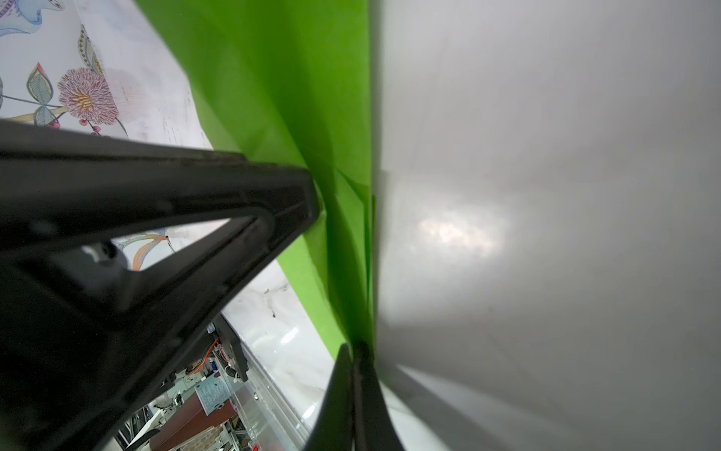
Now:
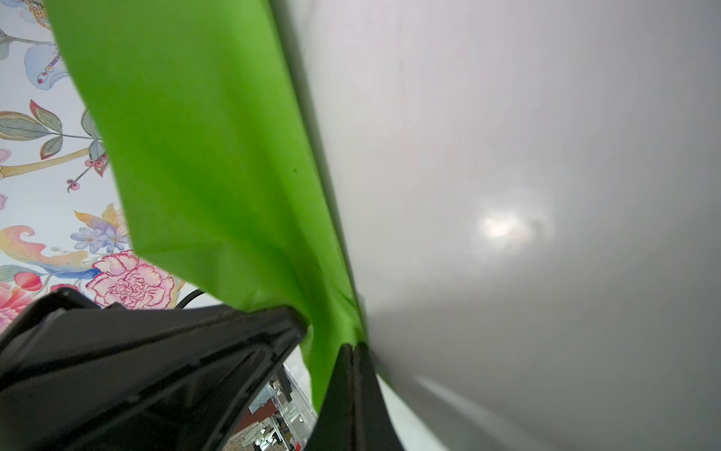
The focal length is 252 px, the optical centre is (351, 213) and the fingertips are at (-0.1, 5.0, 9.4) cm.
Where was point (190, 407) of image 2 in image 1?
[126, 310]
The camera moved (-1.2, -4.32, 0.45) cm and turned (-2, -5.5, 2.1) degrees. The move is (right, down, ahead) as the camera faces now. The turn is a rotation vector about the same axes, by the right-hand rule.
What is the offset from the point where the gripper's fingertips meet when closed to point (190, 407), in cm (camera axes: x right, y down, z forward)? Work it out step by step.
Match in image 1: (126, 310)
Lens distortion: small
With the camera's turn undone = (126, 310) rotated by (2, 5.5, -2.1) degrees = (172, 300)
Shift in y = 300 − 407 = -107 px
Pixels from centre = 300 − 213 = 87 px
Depth = (focal length × move down − pixels from centre × move ahead) / shift = (252 × (-4.32) − 87 × 0.45) / (-107) = (-1088.64 − 39.15) / (-107) = -1127.79 / (-107) = 10.5 cm
Right of the camera ≈ -6.7 cm
Down from the camera ≈ 7.5 cm
Offset = (right, down, depth) − fingertips = (-6.7, 7.5, 10.5) − (-0.1, 5.0, 9.4) = (-6.6, 2.5, 1.1) cm
Between the fingers? no
